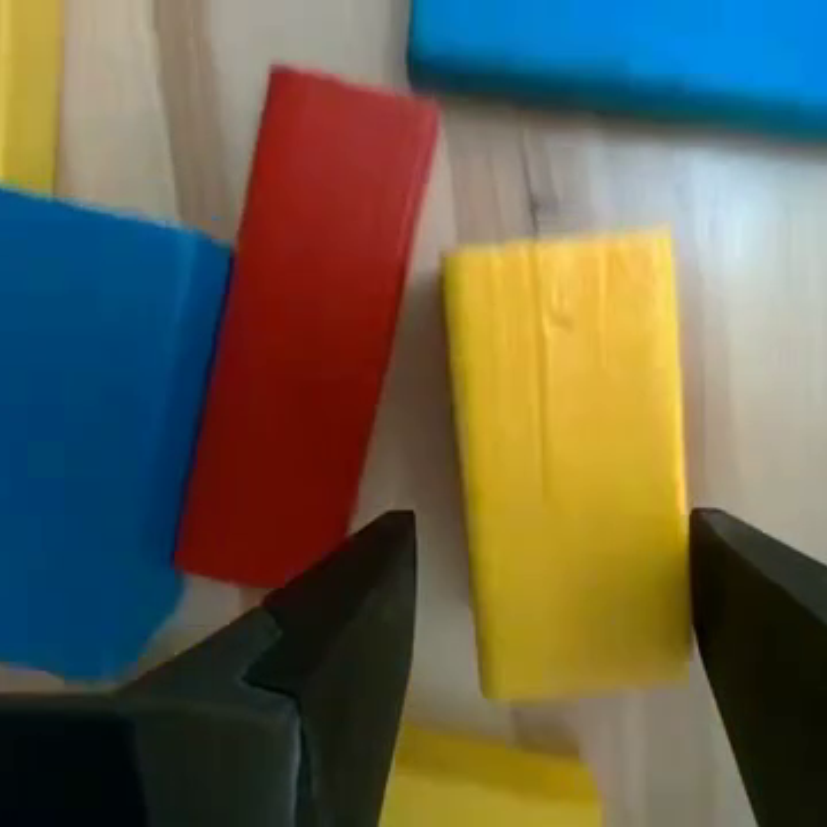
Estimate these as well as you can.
In image pixel coordinates, with x growing rightward, does the blue block at (44, 430) have a larger x value than the red block at (304, 318)?
=> No
Sweeping the yellow block at (566, 455) farther from the blue block at (44, 430): fingers go on which side of the yellow block at (566, 455), left or right, in the camera view?
=> Left
If the red block at (304, 318) and the yellow block at (566, 455) were accidentally swapped, on which side of the yellow block at (566, 455) would the red block at (304, 318) then be, right or left?
=> Right
